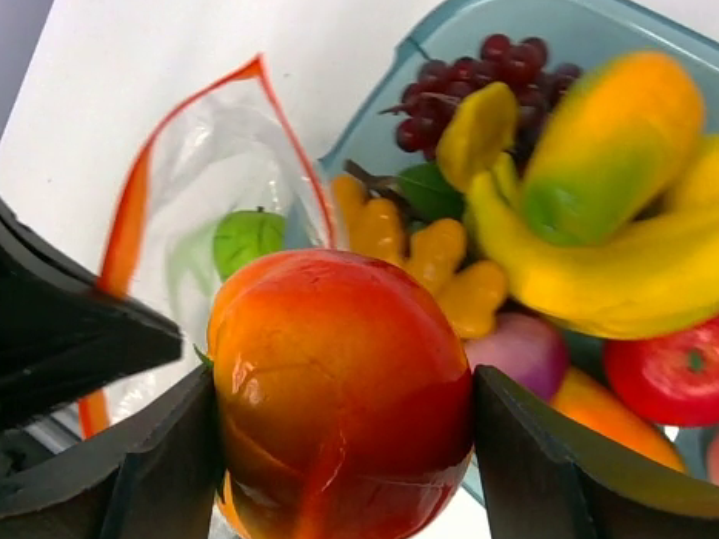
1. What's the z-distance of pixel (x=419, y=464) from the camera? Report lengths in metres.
That's 0.121 metres.
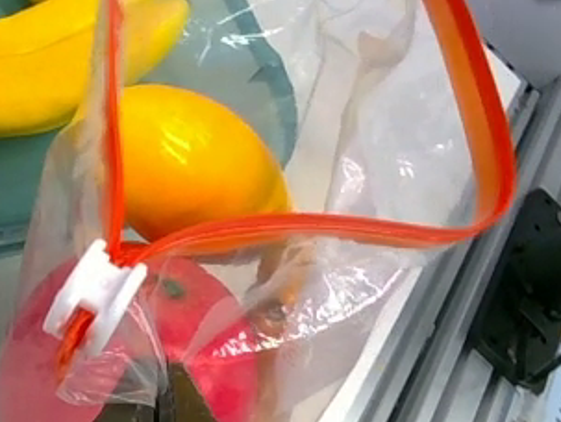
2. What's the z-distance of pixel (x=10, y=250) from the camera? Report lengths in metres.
That's 0.292 metres.
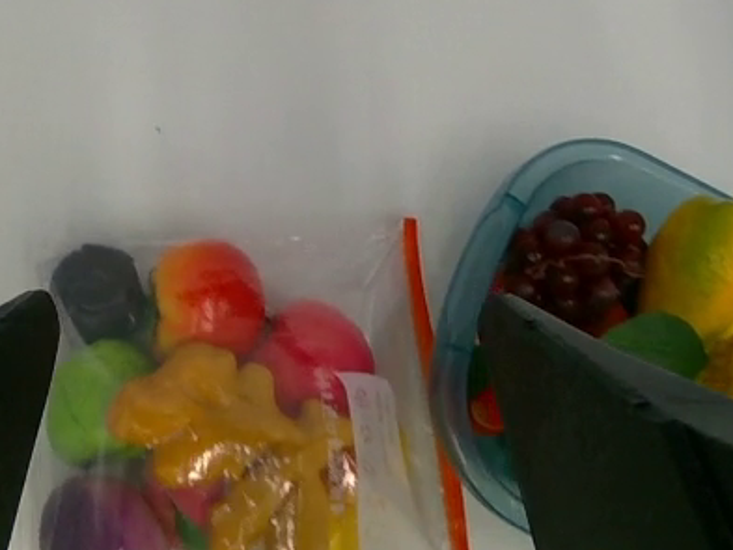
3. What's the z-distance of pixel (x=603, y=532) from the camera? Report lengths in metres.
That's 0.103 metres.
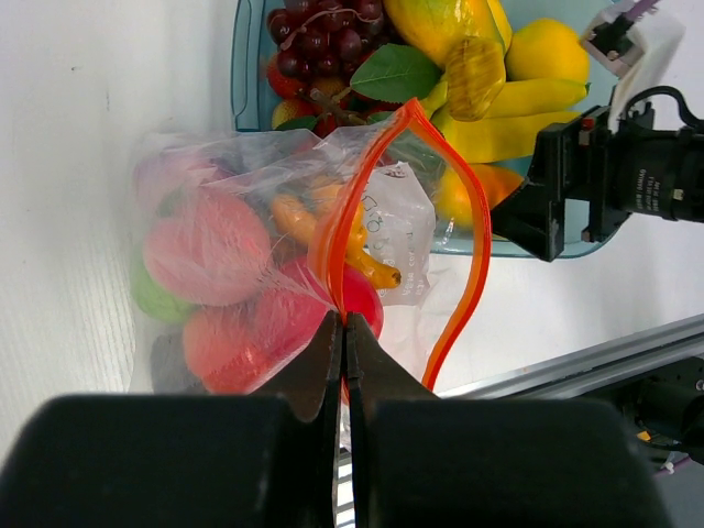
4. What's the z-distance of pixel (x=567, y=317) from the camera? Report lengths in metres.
That's 0.493 metres.
